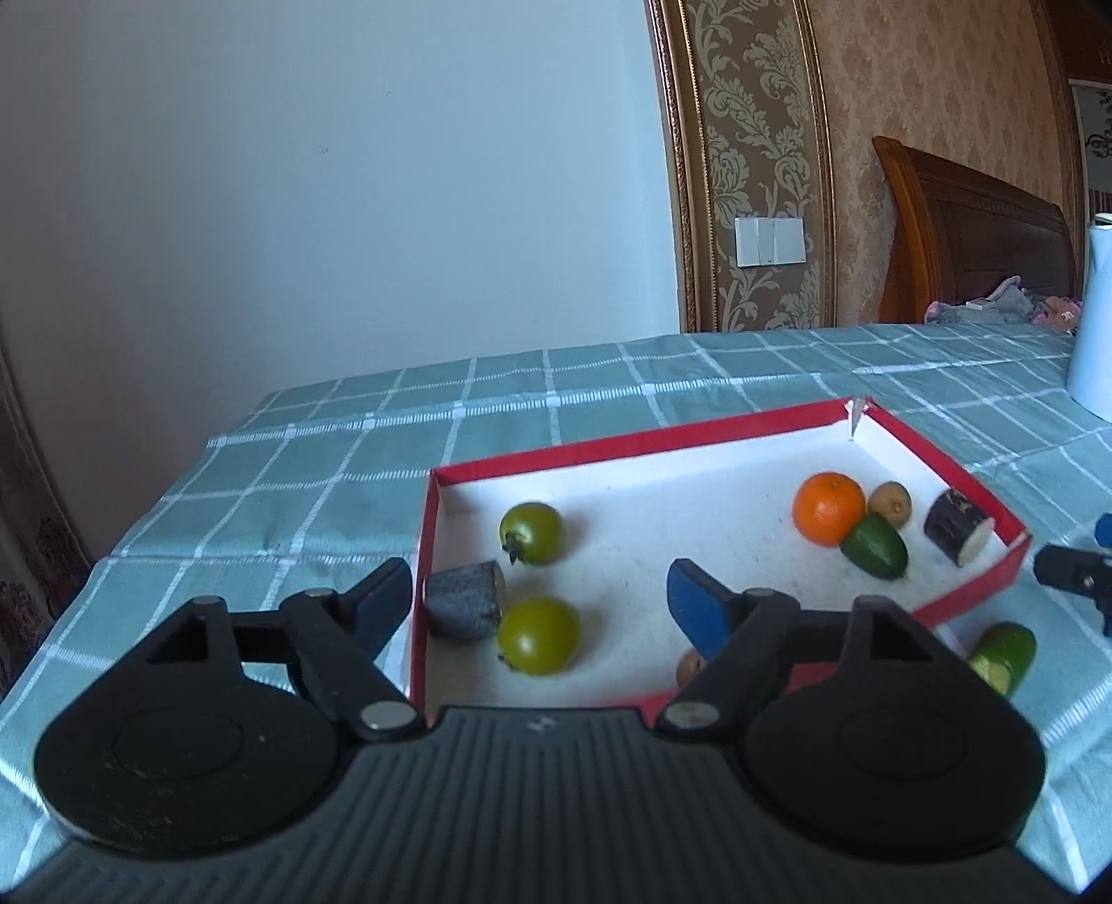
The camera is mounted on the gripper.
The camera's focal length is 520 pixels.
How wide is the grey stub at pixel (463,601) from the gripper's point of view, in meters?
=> 0.035 m
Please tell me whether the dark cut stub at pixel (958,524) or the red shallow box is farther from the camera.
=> The red shallow box
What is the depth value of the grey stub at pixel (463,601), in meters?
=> 0.216 m
